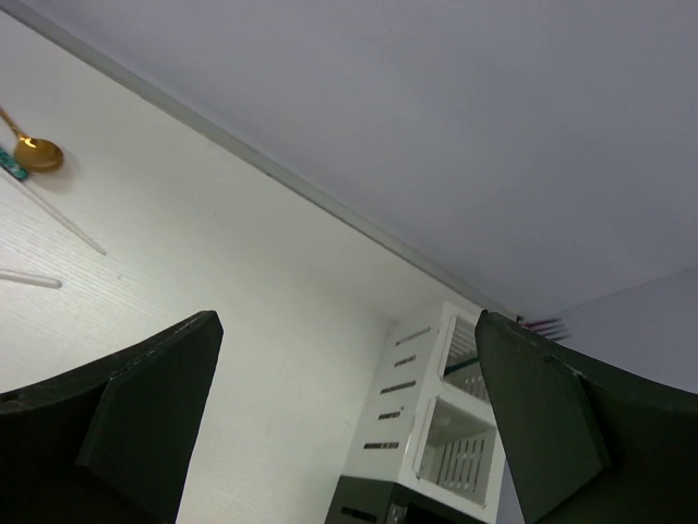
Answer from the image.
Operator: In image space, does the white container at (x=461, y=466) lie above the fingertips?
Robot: No.
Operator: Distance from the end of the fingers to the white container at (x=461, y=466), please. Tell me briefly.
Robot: Approximately 37.4 centimeters.
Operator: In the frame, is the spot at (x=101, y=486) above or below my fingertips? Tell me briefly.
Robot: In the frame, the spot at (x=101, y=486) is below the fingertips.
